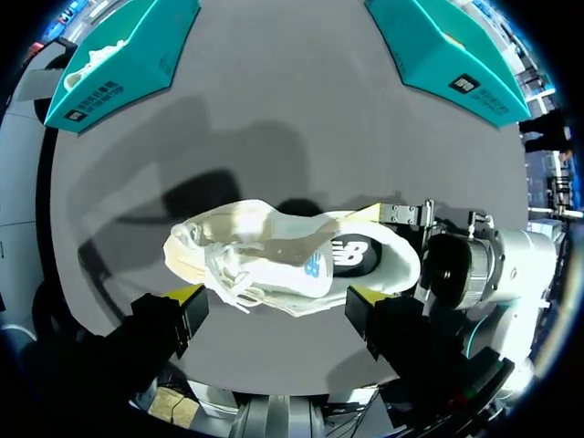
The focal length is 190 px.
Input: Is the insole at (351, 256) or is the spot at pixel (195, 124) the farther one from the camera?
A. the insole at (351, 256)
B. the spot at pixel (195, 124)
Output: B. the spot at pixel (195, 124)
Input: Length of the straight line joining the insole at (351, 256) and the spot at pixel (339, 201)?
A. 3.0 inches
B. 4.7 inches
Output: A. 3.0 inches
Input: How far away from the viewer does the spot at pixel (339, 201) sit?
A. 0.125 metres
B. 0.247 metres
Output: B. 0.247 metres
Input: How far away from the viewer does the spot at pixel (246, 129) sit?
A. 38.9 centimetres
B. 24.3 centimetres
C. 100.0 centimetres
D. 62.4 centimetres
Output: B. 24.3 centimetres
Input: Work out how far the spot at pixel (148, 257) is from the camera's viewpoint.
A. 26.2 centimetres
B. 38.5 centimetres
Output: A. 26.2 centimetres
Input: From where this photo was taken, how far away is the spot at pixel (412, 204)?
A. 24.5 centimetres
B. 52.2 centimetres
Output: A. 24.5 centimetres
